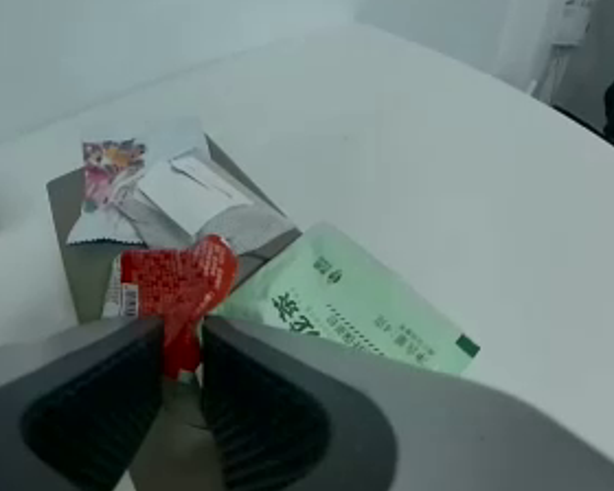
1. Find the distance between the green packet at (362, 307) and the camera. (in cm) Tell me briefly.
Somewhere near 14.7 centimetres.
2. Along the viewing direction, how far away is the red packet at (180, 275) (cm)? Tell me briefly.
11.3 centimetres from the camera.
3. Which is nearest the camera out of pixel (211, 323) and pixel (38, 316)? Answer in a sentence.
Pretty sure it's pixel (211, 323).
